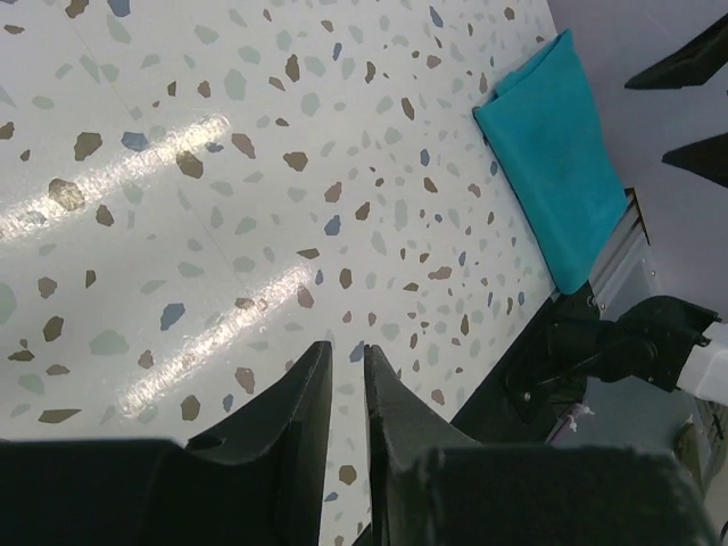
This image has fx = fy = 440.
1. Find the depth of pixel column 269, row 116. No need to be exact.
12 in.
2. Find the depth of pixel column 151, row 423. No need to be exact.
11 in.
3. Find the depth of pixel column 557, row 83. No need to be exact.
20 in.
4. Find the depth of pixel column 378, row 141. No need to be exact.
15 in.
